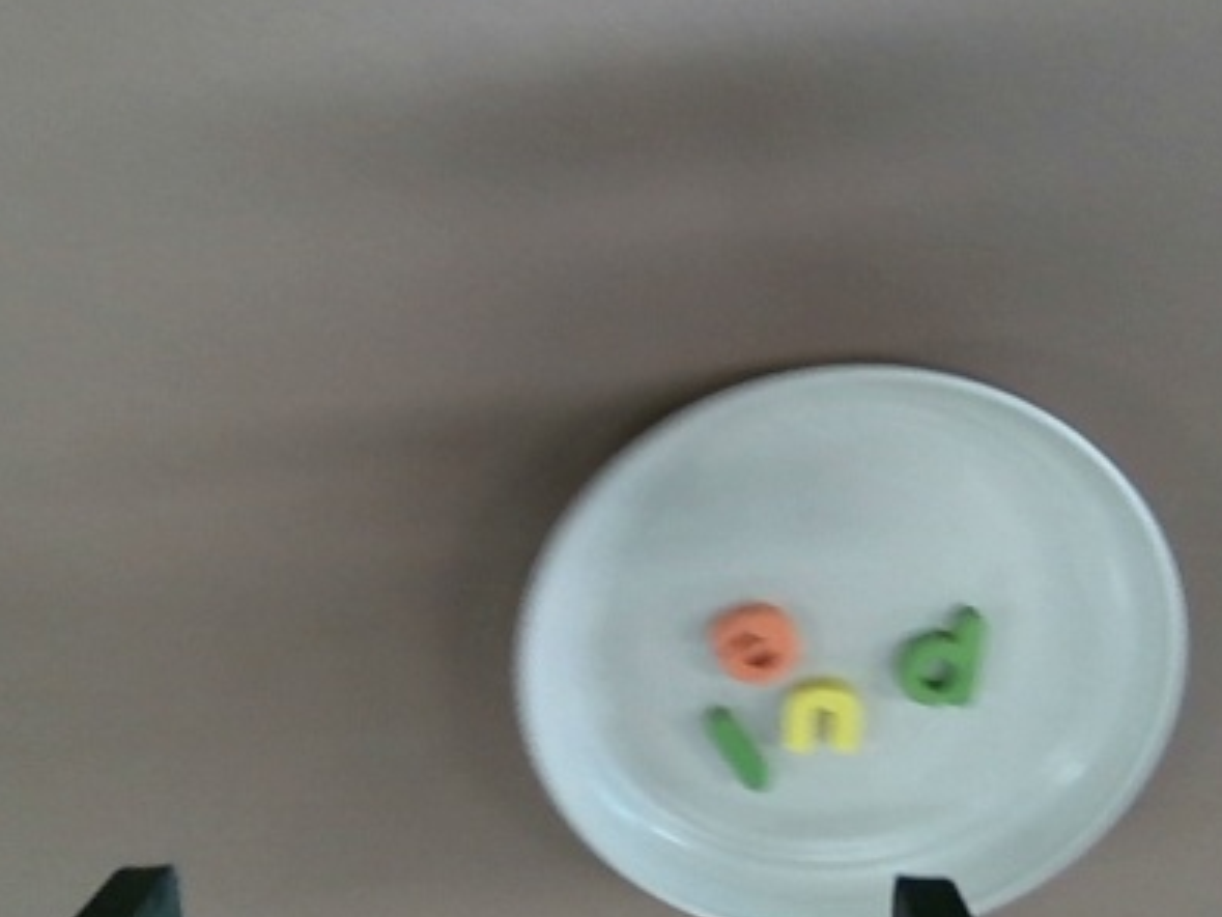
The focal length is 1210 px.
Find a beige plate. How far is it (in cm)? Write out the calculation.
Position in the image: (651, 648)
Opposite edges: (523, 735), (1176, 567)
Apparent size = sqrt((1176 - 523)**2 + (735 - 567)**2) = 674 px
True size ~ 19.9 cm
Depth = focal length * true size / apparent size = 1210 * 19.9 / 674 = 35.7 cm
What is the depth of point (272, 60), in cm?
32.6
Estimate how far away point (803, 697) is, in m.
0.38
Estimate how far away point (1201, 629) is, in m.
0.38
